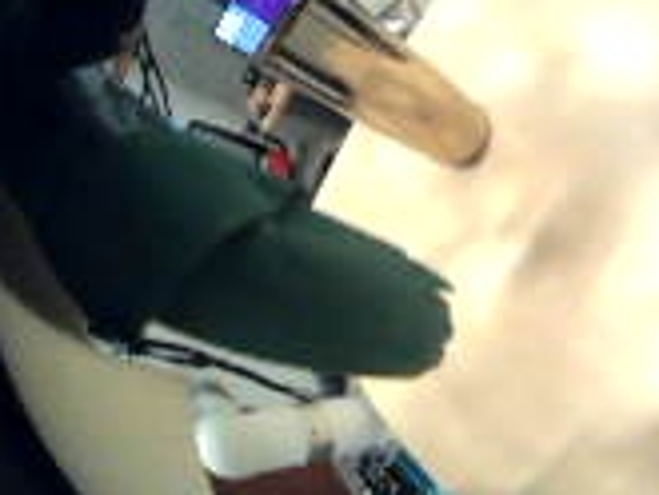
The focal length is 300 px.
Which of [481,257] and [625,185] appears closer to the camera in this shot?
[625,185]

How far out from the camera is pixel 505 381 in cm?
29.8

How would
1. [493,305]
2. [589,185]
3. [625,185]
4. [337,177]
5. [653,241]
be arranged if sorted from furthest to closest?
[337,177], [493,305], [589,185], [625,185], [653,241]

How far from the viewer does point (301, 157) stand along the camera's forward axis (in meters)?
2.67

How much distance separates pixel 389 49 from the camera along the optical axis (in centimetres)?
25.0

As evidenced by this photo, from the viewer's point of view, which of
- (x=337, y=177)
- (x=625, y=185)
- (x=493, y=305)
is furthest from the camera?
(x=337, y=177)

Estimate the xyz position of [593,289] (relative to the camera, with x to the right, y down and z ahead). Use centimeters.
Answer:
(23.6, 5.9, 21.7)

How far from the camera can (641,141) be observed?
16.7 centimetres

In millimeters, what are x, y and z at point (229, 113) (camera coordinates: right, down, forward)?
(-996, -1102, 2774)

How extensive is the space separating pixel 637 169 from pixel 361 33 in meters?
0.30

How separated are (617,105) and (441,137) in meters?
0.21

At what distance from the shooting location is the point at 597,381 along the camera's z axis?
0.684ft

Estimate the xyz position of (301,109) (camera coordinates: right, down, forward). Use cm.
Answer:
(-26.2, -95.4, 218.2)

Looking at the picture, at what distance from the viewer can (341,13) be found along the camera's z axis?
0.22 metres

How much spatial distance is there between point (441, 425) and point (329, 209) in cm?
46.7

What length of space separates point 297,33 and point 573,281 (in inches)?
13.60

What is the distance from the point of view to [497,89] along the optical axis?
33.9 centimetres

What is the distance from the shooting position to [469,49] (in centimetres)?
40.0

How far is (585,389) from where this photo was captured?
0.22 meters

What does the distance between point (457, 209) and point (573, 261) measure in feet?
0.58

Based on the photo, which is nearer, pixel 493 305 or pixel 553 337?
pixel 553 337

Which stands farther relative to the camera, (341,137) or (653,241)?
(341,137)

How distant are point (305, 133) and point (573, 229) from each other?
103.48 inches
